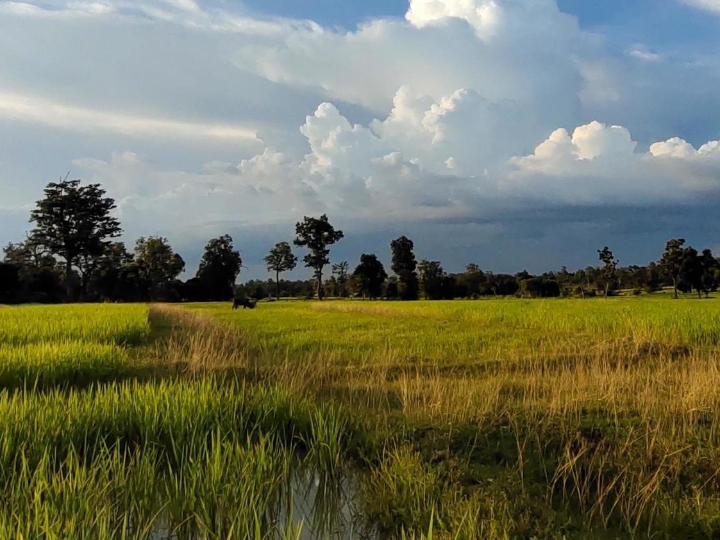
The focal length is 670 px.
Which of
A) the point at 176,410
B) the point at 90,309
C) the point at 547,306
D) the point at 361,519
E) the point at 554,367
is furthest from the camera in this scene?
the point at 90,309

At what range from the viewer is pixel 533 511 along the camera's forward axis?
226 inches

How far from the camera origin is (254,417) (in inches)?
362

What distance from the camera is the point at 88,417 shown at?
8457 millimetres

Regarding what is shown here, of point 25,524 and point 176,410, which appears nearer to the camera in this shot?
point 25,524

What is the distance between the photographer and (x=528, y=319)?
77.7 feet

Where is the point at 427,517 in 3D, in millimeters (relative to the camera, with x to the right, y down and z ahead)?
(629, 1948, 5693)

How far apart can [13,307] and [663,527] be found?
41947 millimetres

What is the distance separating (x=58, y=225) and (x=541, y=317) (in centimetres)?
6556

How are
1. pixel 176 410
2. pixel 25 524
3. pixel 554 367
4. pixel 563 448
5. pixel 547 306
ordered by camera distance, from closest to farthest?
pixel 25 524 < pixel 563 448 < pixel 176 410 < pixel 554 367 < pixel 547 306

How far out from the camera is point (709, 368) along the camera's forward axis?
1146 centimetres

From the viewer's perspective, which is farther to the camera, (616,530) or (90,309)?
(90,309)

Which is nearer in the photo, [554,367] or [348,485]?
[348,485]

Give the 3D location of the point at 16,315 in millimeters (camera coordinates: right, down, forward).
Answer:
(-12841, 1431, 28861)

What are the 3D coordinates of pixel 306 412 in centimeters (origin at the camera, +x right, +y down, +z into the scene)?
(-56, 180, 938)

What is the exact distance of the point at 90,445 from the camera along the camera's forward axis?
8.13m

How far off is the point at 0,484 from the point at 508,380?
7688 millimetres

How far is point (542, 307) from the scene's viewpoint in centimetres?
2879

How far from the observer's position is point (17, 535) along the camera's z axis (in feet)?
13.8

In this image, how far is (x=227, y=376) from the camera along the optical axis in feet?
44.2

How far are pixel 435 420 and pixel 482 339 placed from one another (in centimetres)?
1073

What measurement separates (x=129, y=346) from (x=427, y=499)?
1537 centimetres

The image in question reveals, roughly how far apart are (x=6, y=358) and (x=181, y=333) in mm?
12793
